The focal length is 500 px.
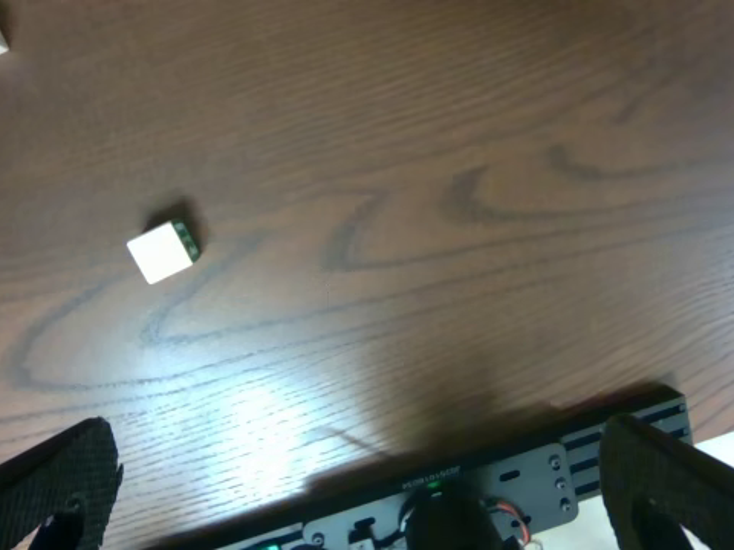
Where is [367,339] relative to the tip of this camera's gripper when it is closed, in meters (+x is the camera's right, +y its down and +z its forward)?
(0.004, 0.012, 0.265)

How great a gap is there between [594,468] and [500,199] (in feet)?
0.67

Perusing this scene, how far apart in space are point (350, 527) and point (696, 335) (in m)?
0.30

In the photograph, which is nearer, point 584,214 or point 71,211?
point 71,211

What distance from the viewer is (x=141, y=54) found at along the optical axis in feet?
1.00

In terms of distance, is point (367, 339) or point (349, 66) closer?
point (349, 66)

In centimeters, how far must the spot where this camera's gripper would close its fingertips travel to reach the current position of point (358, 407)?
28.2

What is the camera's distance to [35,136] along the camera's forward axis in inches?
12.09

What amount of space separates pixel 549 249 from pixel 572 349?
0.08 meters

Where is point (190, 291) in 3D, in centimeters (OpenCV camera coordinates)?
(-12.2, 1.1, 33.8)

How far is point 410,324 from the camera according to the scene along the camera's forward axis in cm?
36.2

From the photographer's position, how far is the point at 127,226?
324 mm

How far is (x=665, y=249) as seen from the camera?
37.6 centimetres

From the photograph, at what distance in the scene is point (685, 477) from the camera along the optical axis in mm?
70

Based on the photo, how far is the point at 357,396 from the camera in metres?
0.37

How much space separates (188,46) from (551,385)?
1.154 feet

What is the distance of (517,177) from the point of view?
35.1cm

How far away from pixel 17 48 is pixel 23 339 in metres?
0.19

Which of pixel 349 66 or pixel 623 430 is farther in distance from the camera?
pixel 349 66

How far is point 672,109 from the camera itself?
356 millimetres

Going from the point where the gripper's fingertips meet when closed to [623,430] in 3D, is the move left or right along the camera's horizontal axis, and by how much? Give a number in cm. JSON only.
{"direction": "right", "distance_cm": 4.8}

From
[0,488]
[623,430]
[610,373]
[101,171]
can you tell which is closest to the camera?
[0,488]

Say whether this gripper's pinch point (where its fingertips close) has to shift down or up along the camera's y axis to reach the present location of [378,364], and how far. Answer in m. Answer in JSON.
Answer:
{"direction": "down", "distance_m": 0.031}

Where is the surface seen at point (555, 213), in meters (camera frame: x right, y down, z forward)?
(0.135, -0.045, 0.360)

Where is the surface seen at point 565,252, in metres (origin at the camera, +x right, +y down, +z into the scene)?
(0.144, -0.016, 0.366)

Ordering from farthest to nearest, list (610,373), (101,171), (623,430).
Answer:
(610,373) > (101,171) > (623,430)

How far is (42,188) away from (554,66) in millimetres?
350
